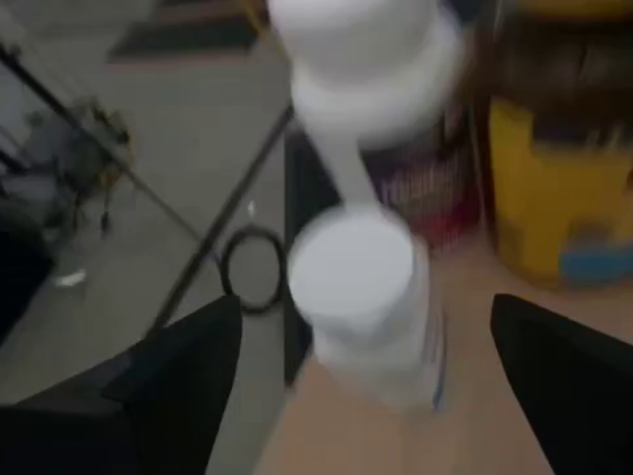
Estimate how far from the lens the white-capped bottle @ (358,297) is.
About 0.116 m

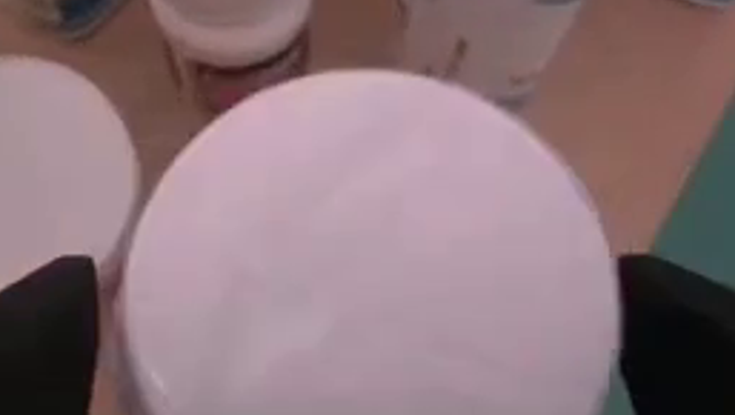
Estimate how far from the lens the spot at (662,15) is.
About 0.234 m

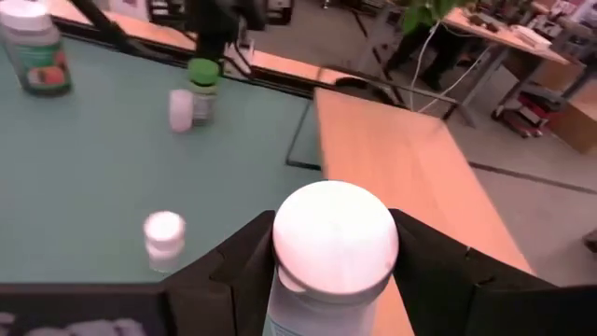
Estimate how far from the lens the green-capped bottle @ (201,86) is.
About 0.448 m

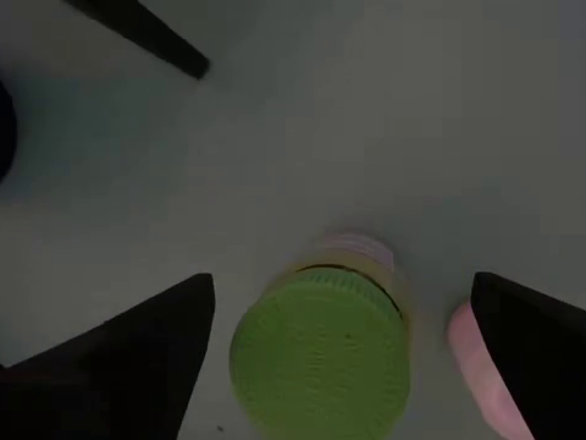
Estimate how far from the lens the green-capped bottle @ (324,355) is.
About 0.087 m

